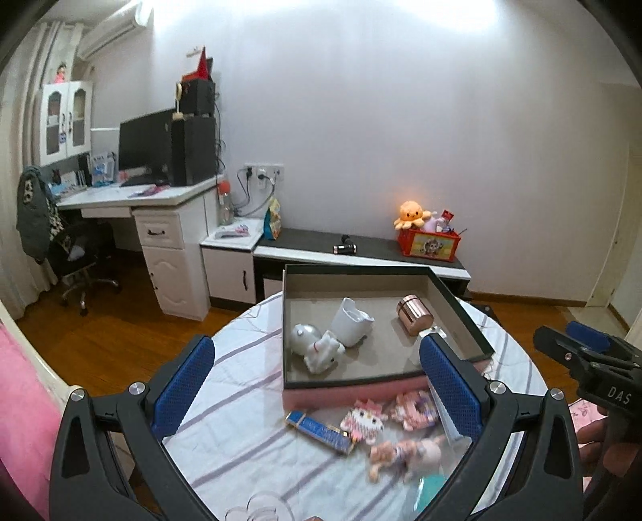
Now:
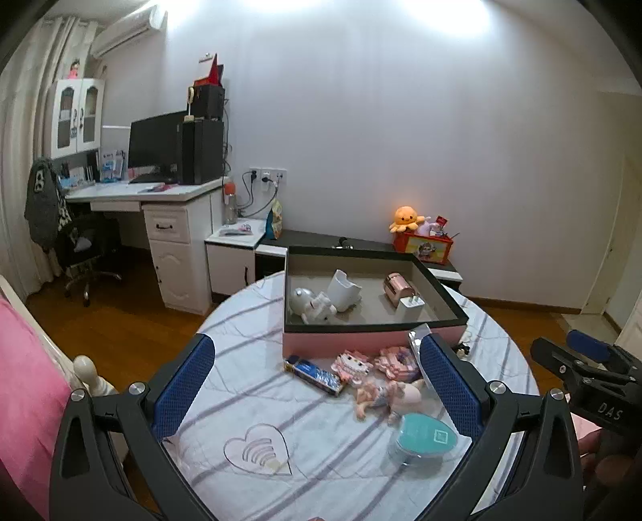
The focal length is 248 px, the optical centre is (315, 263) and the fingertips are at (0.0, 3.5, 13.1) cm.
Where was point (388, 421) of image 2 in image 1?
[404, 480]
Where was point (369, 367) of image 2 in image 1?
[384, 420]
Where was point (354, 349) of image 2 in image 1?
[366, 398]
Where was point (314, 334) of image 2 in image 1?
[320, 388]
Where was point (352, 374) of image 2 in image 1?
[365, 433]
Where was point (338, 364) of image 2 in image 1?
[348, 421]
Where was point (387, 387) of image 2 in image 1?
[405, 449]
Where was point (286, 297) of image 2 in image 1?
[284, 330]
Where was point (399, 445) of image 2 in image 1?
[416, 508]
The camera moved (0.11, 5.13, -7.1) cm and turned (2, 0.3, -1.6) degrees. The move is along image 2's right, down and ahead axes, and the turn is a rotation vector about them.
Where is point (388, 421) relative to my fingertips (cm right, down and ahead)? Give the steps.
Match in image 1: (404, 480)
Lens distortion: too large to triangulate
Depth by eye ≈ 23.1 cm
Right of the camera ≈ 8.3 cm
Down from the camera ≈ 17.9 cm
Offset = (right, down, depth) − fingertips = (8.3, 17.9, 23.1) − (0.0, 3.5, 13.1) = (8.3, 14.4, 10.0) cm
Between the fingers? no
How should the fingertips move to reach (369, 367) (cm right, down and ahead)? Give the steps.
Match in image 1: (384, 420)
Lens distortion: too large to triangulate
Depth by eye ≈ 29.2 cm
Right of the camera ≈ 6.9 cm
Down from the camera ≈ 13.3 cm
Offset = (right, down, depth) − fingertips = (6.9, 13.3, 29.2) − (0.0, 3.5, 13.1) = (6.9, 9.8, 16.1) cm
Between the fingers? no
